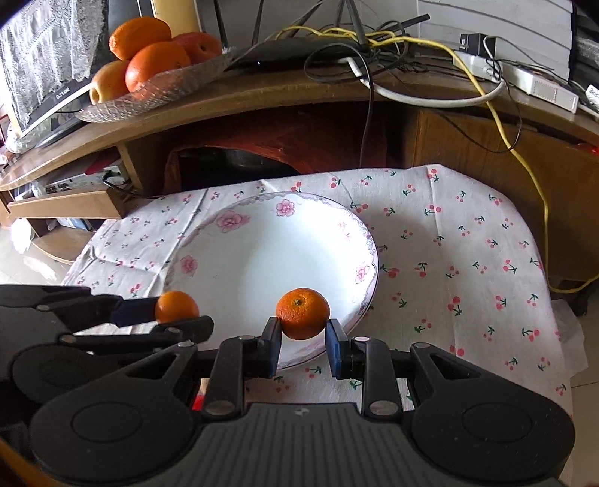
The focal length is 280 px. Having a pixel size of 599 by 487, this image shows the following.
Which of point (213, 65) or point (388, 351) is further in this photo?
point (213, 65)

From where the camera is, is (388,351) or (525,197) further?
(525,197)

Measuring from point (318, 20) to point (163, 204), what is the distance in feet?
1.59

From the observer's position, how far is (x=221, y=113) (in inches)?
10.96

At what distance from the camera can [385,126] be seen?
437mm

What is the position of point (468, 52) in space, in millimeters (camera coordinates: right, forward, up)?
(282, 306, 350)

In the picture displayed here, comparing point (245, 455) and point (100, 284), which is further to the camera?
point (100, 284)

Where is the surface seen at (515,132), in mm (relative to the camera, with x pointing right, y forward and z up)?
(237, 216, 142)

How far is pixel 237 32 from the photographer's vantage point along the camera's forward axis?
431mm

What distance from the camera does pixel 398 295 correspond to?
22.4cm

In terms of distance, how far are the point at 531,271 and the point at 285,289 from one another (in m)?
0.24

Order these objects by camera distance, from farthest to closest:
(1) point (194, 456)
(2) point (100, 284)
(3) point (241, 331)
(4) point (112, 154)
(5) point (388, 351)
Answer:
(4) point (112, 154) > (2) point (100, 284) > (3) point (241, 331) > (5) point (388, 351) > (1) point (194, 456)

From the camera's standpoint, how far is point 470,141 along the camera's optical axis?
0.25 metres

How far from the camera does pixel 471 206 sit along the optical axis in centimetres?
25.6

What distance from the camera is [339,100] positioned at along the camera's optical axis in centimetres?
25.9

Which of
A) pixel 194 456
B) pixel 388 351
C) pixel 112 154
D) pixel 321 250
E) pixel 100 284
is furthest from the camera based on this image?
pixel 112 154

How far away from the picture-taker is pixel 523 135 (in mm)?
216

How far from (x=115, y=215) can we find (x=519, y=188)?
0.58m

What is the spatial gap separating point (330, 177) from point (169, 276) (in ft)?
0.68

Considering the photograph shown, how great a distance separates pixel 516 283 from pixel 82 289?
0.35 m

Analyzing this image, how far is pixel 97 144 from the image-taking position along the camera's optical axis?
0.944ft

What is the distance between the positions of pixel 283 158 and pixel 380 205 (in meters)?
0.15

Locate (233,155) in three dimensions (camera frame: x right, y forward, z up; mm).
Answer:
(-107, 408, 165)
